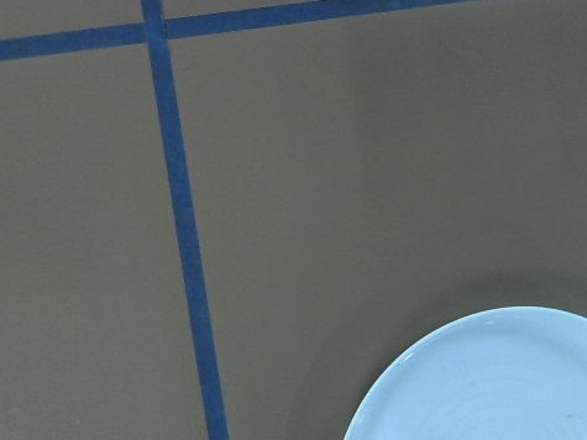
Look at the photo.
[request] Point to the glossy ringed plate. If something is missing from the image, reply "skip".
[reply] [514, 401]
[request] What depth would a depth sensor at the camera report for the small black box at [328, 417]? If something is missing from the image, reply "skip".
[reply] skip
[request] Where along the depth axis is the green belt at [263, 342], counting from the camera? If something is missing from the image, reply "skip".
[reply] skip
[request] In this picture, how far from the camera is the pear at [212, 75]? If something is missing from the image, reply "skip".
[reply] skip
